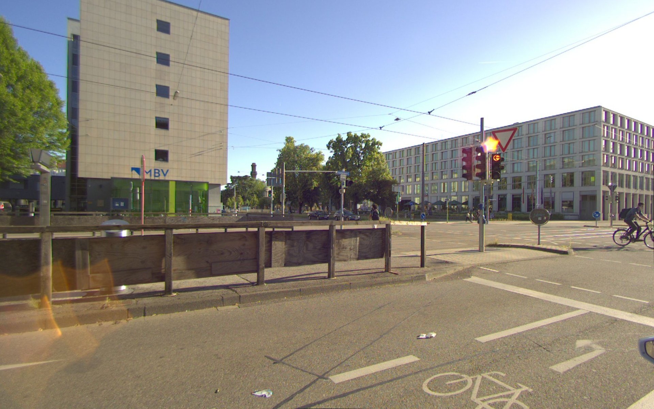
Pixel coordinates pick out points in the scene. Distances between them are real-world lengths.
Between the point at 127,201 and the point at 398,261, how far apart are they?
29.5m

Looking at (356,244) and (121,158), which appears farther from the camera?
(121,158)

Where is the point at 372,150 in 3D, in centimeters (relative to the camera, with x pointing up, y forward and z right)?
(1034, 6414, 822)

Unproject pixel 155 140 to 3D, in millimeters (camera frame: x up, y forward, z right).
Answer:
(6716, 35422, -18418)

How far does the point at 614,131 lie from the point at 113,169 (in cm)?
9429

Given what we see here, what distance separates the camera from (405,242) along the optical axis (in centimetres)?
1396

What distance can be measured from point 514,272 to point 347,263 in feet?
12.8

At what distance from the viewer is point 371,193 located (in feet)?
199

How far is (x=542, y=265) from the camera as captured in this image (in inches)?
345

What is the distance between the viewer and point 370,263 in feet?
26.5

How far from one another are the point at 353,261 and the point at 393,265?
3.33 ft

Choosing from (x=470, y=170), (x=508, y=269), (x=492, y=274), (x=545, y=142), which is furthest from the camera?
(x=545, y=142)

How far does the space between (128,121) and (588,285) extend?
38.9 m

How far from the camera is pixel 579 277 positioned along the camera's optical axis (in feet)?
24.0

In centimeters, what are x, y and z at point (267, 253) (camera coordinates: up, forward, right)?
(-78, 590, -108)

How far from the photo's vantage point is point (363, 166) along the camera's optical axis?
5995 centimetres

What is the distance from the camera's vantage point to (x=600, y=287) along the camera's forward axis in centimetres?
660

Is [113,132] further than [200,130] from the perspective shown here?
No

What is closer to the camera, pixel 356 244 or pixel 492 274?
pixel 356 244

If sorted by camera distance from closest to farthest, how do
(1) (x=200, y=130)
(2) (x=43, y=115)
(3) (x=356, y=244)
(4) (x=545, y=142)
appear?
1. (3) (x=356, y=244)
2. (2) (x=43, y=115)
3. (1) (x=200, y=130)
4. (4) (x=545, y=142)

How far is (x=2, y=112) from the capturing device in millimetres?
22197

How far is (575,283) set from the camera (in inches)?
264

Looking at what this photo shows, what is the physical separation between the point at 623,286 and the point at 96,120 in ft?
131
